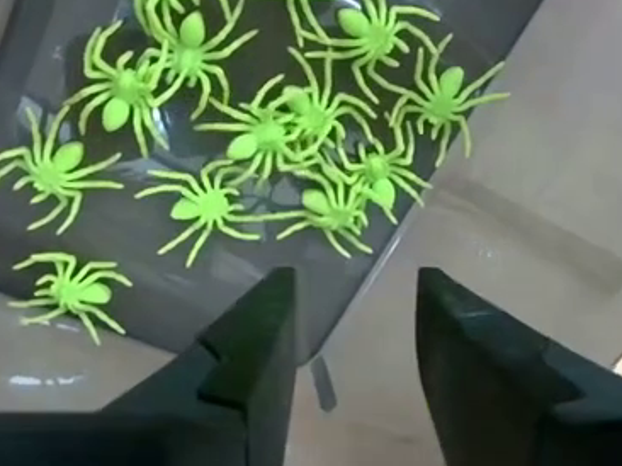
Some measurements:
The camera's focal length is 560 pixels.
Looking down from my wrist, is the lime-green plastic spider at pixel column 73, row 291 off to my left?
A: No B: Yes
B
What would it take, sideways and vertically, for the arm to point at the lime-green Halloween decoration at pixel column 191, row 50?
A: 4 cm left, then 4 cm down B: 4 cm right, then 4 cm down C: 4 cm right, then 4 cm up D: 4 cm left, then 4 cm up
D
how far is the lime-green plastic spider at pixel column 73, row 291 in front of gripper along the direction its pointing
A: 5 cm B: 3 cm
A
Looking down the gripper's axis, how far ahead of the tips is the lime-green Halloween decoration at pixel column 191, row 50?
A: 3 cm B: 1 cm C: 2 cm D: 5 cm
D
